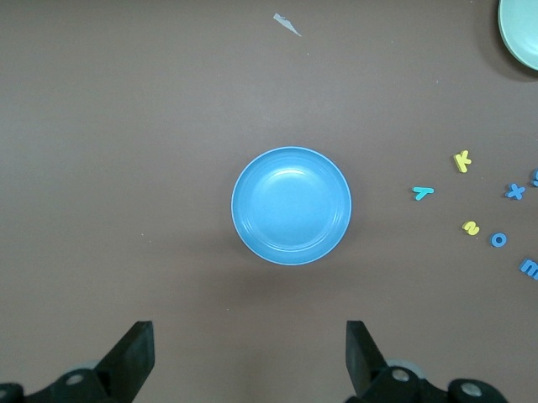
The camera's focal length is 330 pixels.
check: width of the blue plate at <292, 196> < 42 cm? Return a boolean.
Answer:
true
